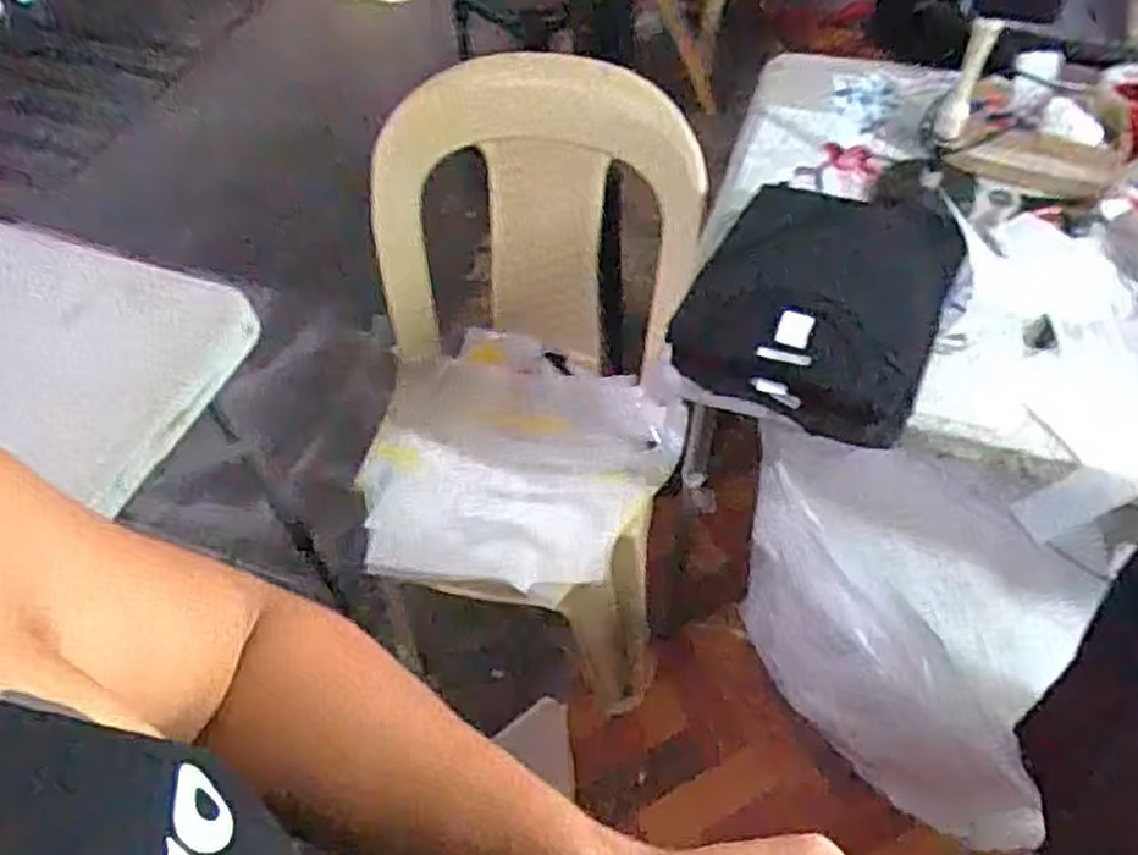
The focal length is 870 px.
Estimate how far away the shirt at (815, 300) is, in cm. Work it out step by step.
Edges: (921, 194), (835, 441)
True size ≈ 26.3 cm
Size in the image = √((921 − 835)² + (441 − 194)²) = 262 px
Distance = focal length × true size / size in the image = 870 × 26.3 / 262 = 87.3 cm
